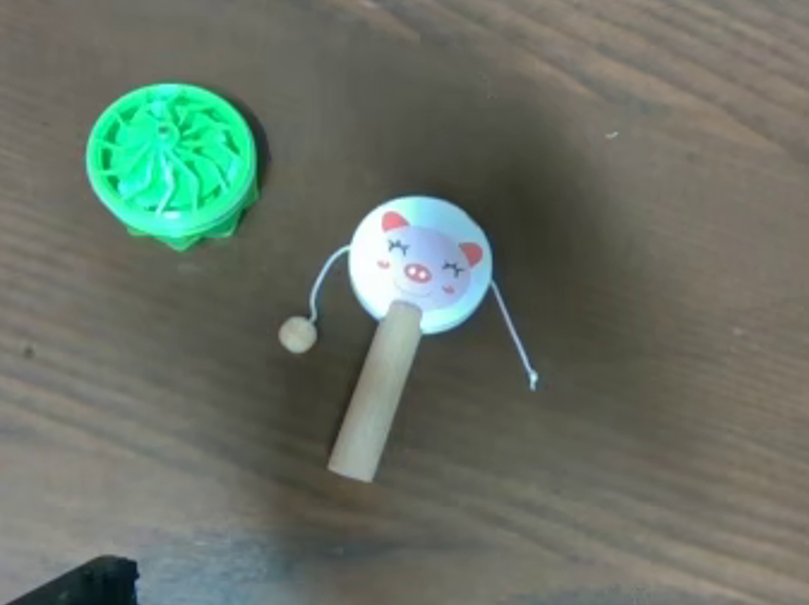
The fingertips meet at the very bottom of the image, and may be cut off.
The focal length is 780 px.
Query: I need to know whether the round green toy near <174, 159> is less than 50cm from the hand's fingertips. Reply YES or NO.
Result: YES.
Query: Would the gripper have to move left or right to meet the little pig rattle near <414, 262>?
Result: The little pig rattle near <414, 262>? left.
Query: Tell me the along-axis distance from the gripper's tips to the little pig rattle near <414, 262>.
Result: 18.1cm ahead.
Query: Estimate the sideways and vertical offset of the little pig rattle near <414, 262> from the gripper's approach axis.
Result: You'd move 3.0cm to the left and 2.7cm down.
